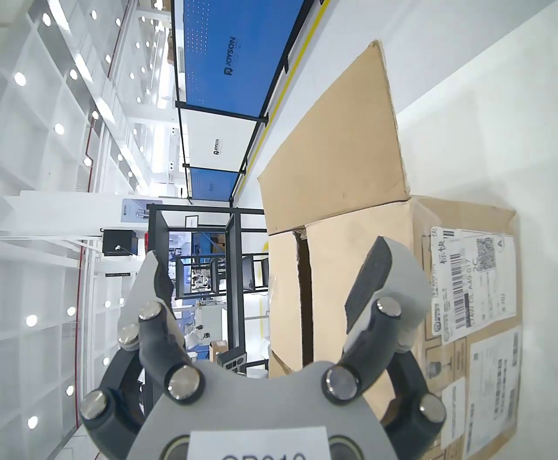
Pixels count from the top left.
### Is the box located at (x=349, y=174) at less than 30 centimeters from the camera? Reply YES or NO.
YES.

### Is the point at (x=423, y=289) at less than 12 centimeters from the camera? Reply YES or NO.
YES.

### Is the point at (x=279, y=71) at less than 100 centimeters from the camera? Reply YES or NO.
NO.

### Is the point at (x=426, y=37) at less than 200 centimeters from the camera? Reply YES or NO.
YES.

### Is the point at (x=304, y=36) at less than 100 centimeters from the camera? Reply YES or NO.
NO.

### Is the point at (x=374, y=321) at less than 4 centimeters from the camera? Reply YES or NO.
NO.

